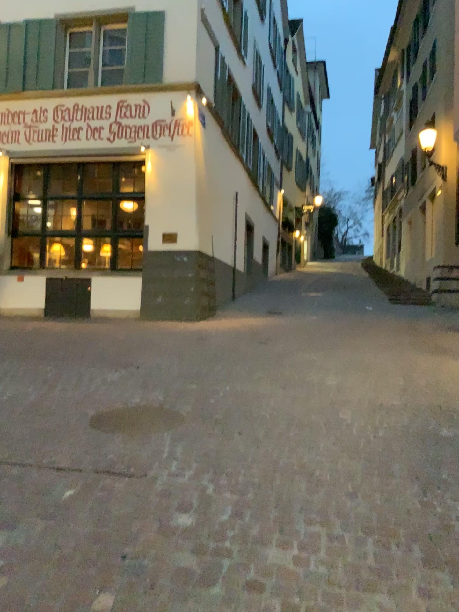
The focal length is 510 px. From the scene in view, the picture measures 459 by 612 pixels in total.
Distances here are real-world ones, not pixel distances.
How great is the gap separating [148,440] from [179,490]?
79 cm

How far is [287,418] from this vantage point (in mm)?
4031

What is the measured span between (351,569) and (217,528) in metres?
0.62

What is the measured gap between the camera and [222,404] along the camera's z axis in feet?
14.2

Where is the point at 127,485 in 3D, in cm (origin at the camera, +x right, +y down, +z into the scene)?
(-55, 101, 276)

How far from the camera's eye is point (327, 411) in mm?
4297

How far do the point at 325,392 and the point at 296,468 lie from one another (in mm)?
1911

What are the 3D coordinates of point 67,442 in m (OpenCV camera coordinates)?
(-1.07, 0.94, 3.36)

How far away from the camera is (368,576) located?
206 cm

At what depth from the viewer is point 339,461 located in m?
3.19

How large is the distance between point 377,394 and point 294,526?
281 cm

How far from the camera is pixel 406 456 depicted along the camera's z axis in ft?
10.9

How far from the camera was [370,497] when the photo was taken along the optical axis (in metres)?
2.72

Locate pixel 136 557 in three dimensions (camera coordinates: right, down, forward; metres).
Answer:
(-0.39, 1.08, 2.13)

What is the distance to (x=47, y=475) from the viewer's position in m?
2.83

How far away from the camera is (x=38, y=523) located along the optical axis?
7.70ft
